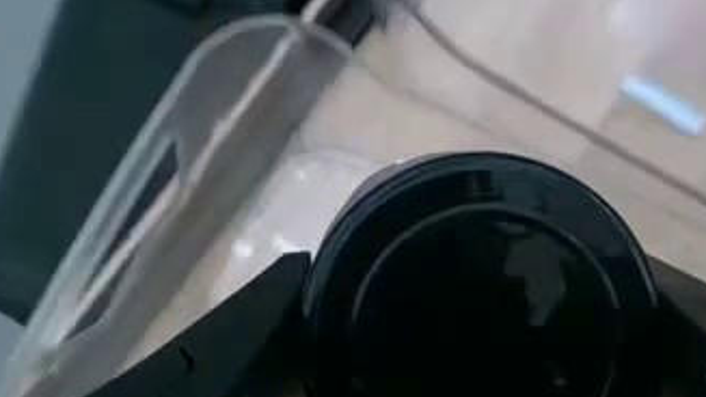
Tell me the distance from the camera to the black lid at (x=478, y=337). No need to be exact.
8 centimeters
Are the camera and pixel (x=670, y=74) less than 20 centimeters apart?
no
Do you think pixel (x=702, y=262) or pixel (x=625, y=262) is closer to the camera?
pixel (x=625, y=262)
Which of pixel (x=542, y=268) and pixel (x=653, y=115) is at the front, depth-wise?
pixel (x=542, y=268)
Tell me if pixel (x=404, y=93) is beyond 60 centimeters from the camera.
no
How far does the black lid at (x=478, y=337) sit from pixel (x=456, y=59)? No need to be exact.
25 centimeters
